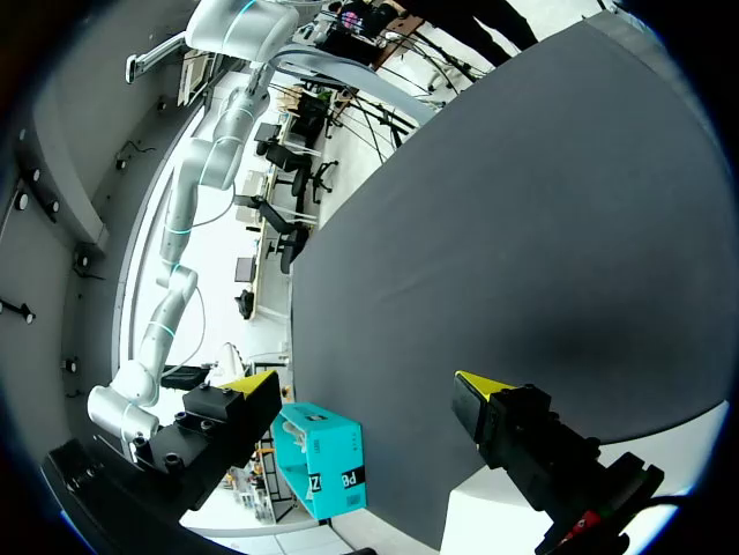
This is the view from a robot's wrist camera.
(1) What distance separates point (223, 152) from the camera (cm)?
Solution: 48.9 cm
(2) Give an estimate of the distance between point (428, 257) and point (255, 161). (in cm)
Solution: 453.8 cm
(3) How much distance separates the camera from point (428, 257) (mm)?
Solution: 457 mm
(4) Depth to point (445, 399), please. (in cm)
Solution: 37.5 cm
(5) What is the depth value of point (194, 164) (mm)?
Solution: 453 mm
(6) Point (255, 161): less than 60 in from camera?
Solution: No
